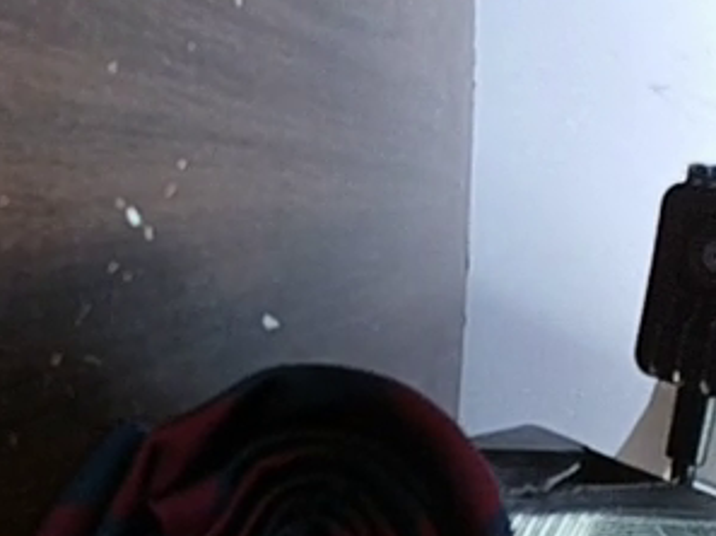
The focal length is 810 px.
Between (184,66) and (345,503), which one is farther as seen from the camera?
(184,66)

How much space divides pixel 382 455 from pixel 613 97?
514 millimetres

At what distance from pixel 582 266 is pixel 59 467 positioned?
505mm

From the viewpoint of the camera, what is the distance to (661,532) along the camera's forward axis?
13.5 cm

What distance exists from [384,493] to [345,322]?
0.141m

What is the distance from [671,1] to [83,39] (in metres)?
0.545

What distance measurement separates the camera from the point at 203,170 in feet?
0.437

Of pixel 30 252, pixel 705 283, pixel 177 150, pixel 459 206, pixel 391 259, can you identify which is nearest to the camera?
pixel 30 252

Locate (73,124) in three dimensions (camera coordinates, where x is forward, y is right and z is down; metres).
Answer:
(0.095, -0.035, -0.018)

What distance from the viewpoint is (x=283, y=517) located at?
0.298 ft

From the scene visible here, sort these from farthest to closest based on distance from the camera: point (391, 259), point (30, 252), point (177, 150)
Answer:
1. point (391, 259)
2. point (177, 150)
3. point (30, 252)

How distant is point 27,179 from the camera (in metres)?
0.087

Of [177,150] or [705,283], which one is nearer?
[177,150]

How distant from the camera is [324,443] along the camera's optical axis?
0.096 metres

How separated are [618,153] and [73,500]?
0.524 metres

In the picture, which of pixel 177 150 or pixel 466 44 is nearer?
pixel 177 150

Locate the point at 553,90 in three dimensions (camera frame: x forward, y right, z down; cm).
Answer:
(56.0, 14.0, -12.7)

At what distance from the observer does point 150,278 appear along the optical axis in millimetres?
118

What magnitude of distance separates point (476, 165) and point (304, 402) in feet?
1.598

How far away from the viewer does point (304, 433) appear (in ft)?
0.317

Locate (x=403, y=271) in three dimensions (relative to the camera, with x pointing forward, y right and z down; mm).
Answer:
(313, 18, 1)

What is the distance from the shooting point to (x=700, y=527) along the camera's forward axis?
0.139m

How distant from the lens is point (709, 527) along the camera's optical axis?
0.140 metres
